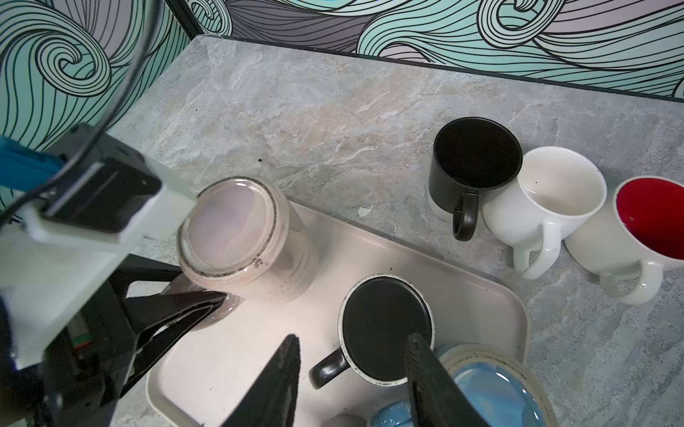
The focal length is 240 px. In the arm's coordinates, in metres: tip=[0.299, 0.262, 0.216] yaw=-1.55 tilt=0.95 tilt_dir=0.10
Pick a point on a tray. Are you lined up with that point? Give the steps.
Tray: pixel (474, 295)
Going straight down, the gripper lands at: (365, 347)
Gap right in the image: about 0.129 m
Gap up in the image: about 0.052 m
Image right, in the arm's axes = (cos(yaw), sin(yaw)) = (cos(-1.55), sin(-1.55)) = (0.021, -1.000)
Image up, in the arm's axes = (-sin(yaw), cos(yaw)) = (1.000, 0.021)
Move = gap right * image right + gap up * image up = 0.129 * (0.021, -1.000) + 0.052 * (1.000, 0.021) = (0.055, -0.128) m
Target = tip + move = (0.299, 0.262) + (0.055, -0.128) = (0.354, 0.134) m
Distance to move = sqrt(0.055^2 + (-0.128)^2) = 0.139 m
Lined up (within 0.02 m)? 0.139 >= 0.02, so no
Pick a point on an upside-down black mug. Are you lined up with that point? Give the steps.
Upside-down black mug: pixel (385, 325)
Going straight down, the gripper lands at: (365, 347)
Gap right in the image: about 0.017 m
Gap up in the image: about 0.016 m
Image right, in the arm's axes = (cos(yaw), sin(yaw)) = (cos(-1.55), sin(-1.55)) = (0.021, -1.000)
Image up, in the arm's axes = (-sin(yaw), cos(yaw)) = (1.000, 0.021)
Move = gap right * image right + gap up * image up = 0.017 * (0.021, -1.000) + 0.016 * (1.000, 0.021) = (0.016, -0.017) m
Target = tip + move = (0.299, 0.262) + (0.016, -0.017) = (0.315, 0.245) m
Distance to move = sqrt(0.016^2 + (-0.017)^2) = 0.023 m
Lined up (within 0.02 m)? 0.023 >= 0.02, so no
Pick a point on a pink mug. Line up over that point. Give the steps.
Pink mug: pixel (244, 236)
Going straight down, the gripper lands at: (365, 347)
Gap right in the image: about -0.081 m
Gap up in the image: about 0.065 m
Image right, in the arm's axes = (cos(yaw), sin(yaw)) = (cos(-1.55), sin(-1.55)) = (0.021, -1.000)
Image up, in the arm's axes = (-sin(yaw), cos(yaw)) = (1.000, 0.021)
Move = gap right * image right + gap up * image up = -0.081 * (0.021, -1.000) + 0.065 * (1.000, 0.021) = (0.063, 0.082) m
Target = tip + move = (0.299, 0.262) + (0.063, 0.082) = (0.362, 0.344) m
Distance to move = sqrt(0.063^2 + 0.082^2) = 0.103 m
Lined up before moving (within 0.02 m)? 0.103 >= 0.02, so no
